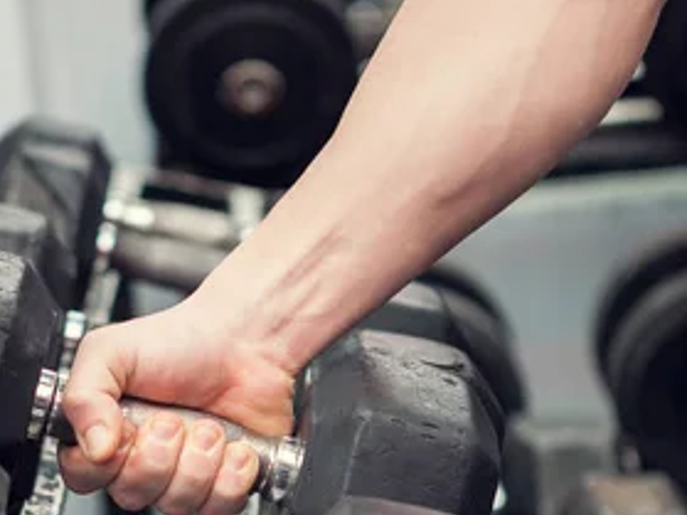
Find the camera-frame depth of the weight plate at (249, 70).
6.3 ft.
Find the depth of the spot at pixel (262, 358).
4.2 ft.
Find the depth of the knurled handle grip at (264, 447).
4.0 ft.
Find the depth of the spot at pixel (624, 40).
4.0 ft.
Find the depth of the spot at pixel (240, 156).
6.5 ft.
